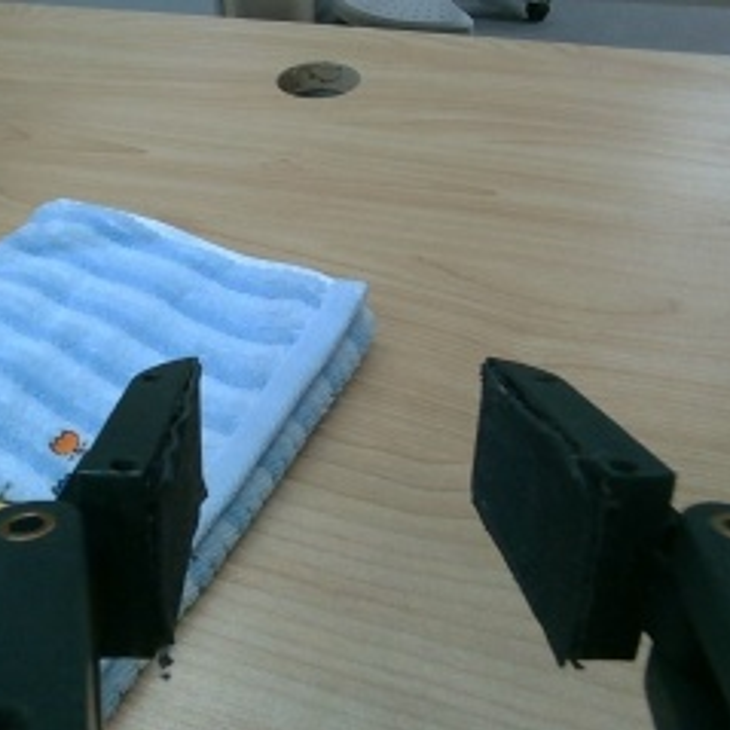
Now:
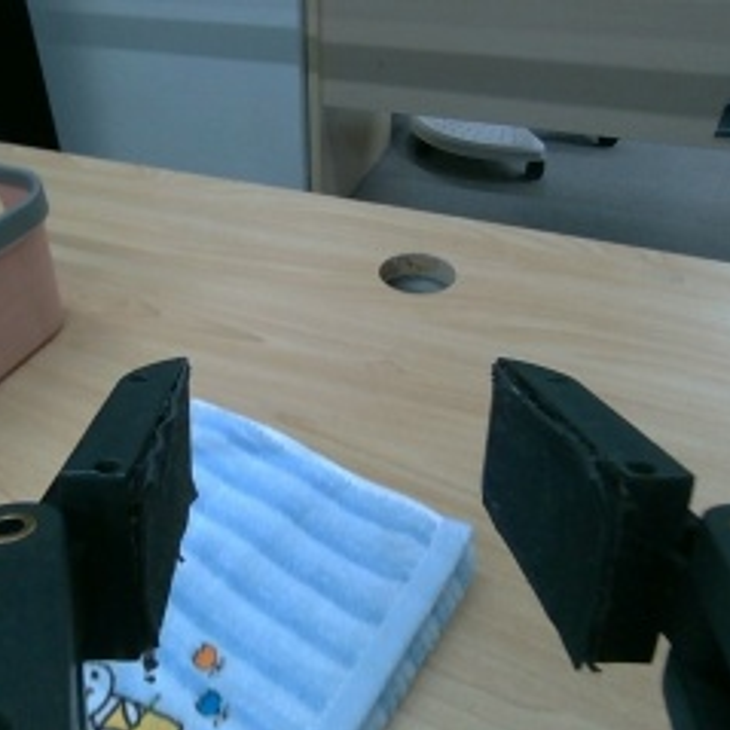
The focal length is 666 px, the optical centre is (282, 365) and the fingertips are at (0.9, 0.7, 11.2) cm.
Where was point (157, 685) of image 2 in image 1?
[8, 473]
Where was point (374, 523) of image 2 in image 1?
[259, 297]
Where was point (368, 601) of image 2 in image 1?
[251, 370]
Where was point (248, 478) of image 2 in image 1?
[118, 266]
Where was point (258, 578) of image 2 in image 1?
[127, 361]
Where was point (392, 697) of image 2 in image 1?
[278, 461]
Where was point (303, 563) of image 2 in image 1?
[180, 343]
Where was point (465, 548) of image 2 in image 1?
[359, 308]
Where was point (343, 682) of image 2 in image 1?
[221, 447]
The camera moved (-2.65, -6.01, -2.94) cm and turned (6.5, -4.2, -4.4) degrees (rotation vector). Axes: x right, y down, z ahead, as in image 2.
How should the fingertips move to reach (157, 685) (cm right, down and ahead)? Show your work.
Match in image 1: (8, 473)
Lens distortion: small
With the camera's turn undone = (8, 473) rotated by (-6.5, 4.2, 4.4) degrees = (48, 528)
Parallax in y = 528 - 685 = -157 px
Pixels from centre = 528 - 365 = 163 px
Depth = (focal length * move down - pixels from centre * move ahead) / parallax = (666 * (-6.01) - 163 * (-2.94)) / (-157) = (-4002.66 - (-479.22)) / (-157) = -3523.44 / (-157) = 22.4 cm
Right of the camera = (x - centre x) * depth / focal length = (157 - 282) * 22.4 / 666 = -4.2 cm
Down from the camera = (y - centre y) * depth / focal length = (685 - 365) * 22.4 / 666 = 10.8 cm
Offset = (right, down, depth) - fingertips = (-4.2, 10.8, 22.4) - (0.9, 0.7, 11.2) = (-5.1, 10.1, 11.2) cm
If I closed now, would that point be between the fingertips? no
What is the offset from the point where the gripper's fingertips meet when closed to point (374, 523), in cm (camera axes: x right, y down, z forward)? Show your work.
Match in image 1: (259, 297)
Lens distortion: small
With the camera's turn undone = (259, 297) rotated by (-6.5, 4.2, 4.4) degrees = (310, 373)
Parallax in y = 373 - 523 = -150 px
Pixels from centre = 373 - 365 = 8 px
Depth = (focal length * move down - pixels from centre * move ahead) / parallax = (666 * (-6.01) - 8 * (-2.94)) / (-150) = (-4002.66 - (-23.52)) / (-150) = -3979.14 / (-150) = 26.5 cm
Right of the camera = (x - centre x) * depth / focal length = (374 - 282) * 26.5 / 666 = 3.7 cm
Down from the camera = (y - centre y) * depth / focal length = (523 - 365) * 26.5 / 666 = 6.3 cm
Offset = (right, down, depth) - fingertips = (3.7, 6.3, 26.5) - (0.9, 0.7, 11.2) = (2.8, 5.6, 15.3) cm
If I closed now, would that point be between the fingertips? no
